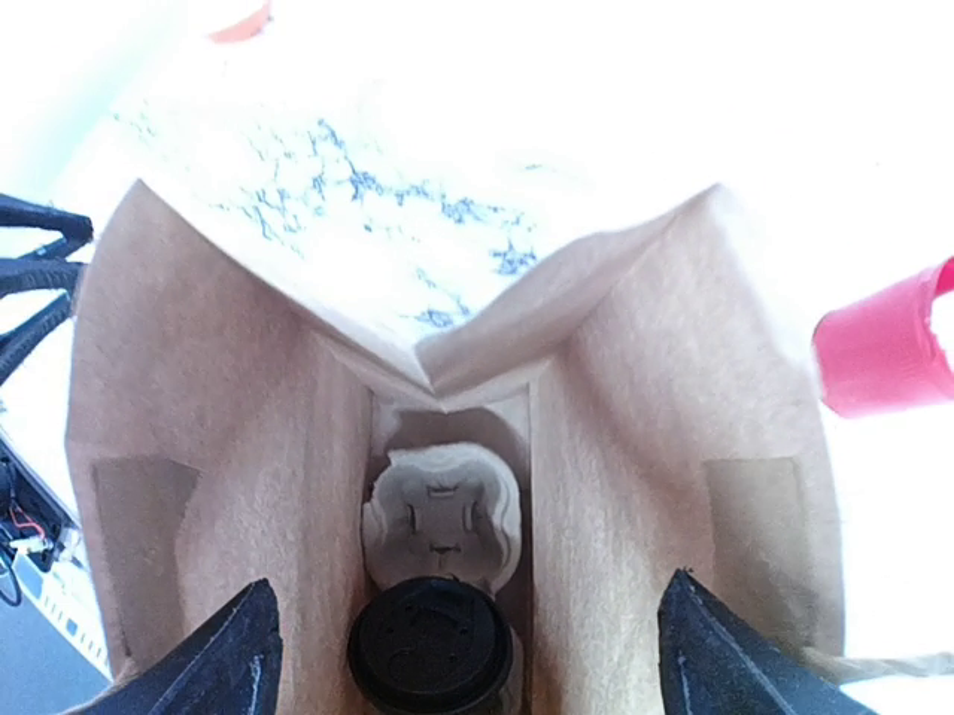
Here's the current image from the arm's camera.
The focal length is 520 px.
Suppose the fingertips of the gripper sit at the origin. Along the camera axes, x right, y down, z forward, where is the red cup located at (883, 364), in m? [0.314, -0.044, 0.204]
Relative to the camera, where is the round black lid? Axes are x right, y down, z forward; units are m. [-0.018, 0.147, 0.231]
